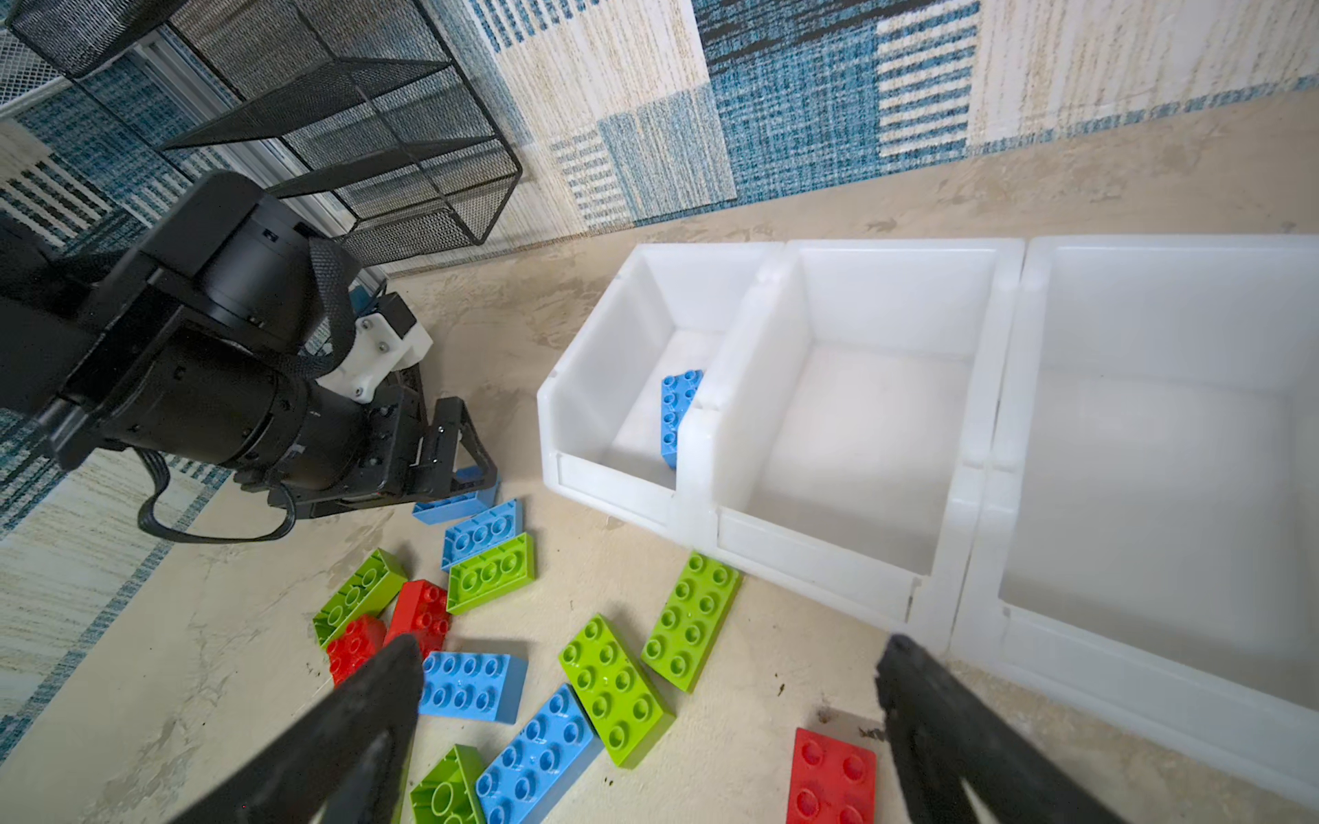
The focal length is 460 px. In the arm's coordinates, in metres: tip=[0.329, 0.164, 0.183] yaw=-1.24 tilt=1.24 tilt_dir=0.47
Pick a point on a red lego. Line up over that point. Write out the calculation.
Red lego: pixel (831, 794)
Going straight down, the gripper lands at: (788, 774)
Gap right in the image: about 0.018 m
Gap up in the image: about -0.008 m
Image right, in the arm's axes = (cos(yaw), sin(yaw)) = (cos(-1.24), sin(-1.24)) = (0.325, -0.946)
Image up, in the arm's axes = (-sin(yaw), cos(yaw)) = (0.946, 0.325)
Move = gap right * image right + gap up * image up = 0.018 * (0.325, -0.946) + (-0.008) * (0.946, 0.325) = (-0.002, -0.020) m
New position = tip + move = (0.329, 0.164) + (-0.002, -0.020) = (0.327, 0.144) m
Distance to move = sqrt((-0.002)^2 + (-0.020)^2) = 0.02010 m
Lined up before the move (within 0.02 m)? 0.02010 >= 0.02, so no
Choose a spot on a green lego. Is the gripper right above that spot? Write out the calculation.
Green lego: pixel (629, 713)
Going straight down, the gripper lands at: (788, 774)
Gap right in the image: about -0.069 m
Gap up in the image: about 0.025 m
Image right, in the arm's axes = (cos(yaw), sin(yaw)) = (cos(-1.24), sin(-1.24)) = (0.325, -0.946)
Image up, in the arm's axes = (-sin(yaw), cos(yaw)) = (0.946, 0.325)
Move = gap right * image right + gap up * image up = -0.069 * (0.325, -0.946) + 0.025 * (0.946, 0.325) = (0.001, 0.073) m
New position = tip + move = (0.329, 0.164) + (0.001, 0.073) = (0.330, 0.237) m
Distance to move = sqrt(0.001^2 + 0.073^2) = 0.073 m
Lined up (within 0.02 m)? 0.073 >= 0.02, so no
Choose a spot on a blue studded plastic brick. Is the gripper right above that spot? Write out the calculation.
Blue studded plastic brick: pixel (556, 745)
Going straight down, the gripper lands at: (788, 774)
Gap right in the image: about -0.111 m
Gap up in the image: about 0.015 m
Image right, in the arm's axes = (cos(yaw), sin(yaw)) = (cos(-1.24), sin(-1.24)) = (0.325, -0.946)
Image up, in the arm's axes = (-sin(yaw), cos(yaw)) = (0.946, 0.325)
Move = gap right * image right + gap up * image up = -0.111 * (0.325, -0.946) + 0.015 * (0.946, 0.325) = (-0.022, 0.110) m
New position = tip + move = (0.329, 0.164) + (-0.022, 0.110) = (0.307, 0.274) m
Distance to move = sqrt((-0.022)^2 + 0.110^2) = 0.112 m
Lined up (within 0.02 m)? 0.112 >= 0.02, so no
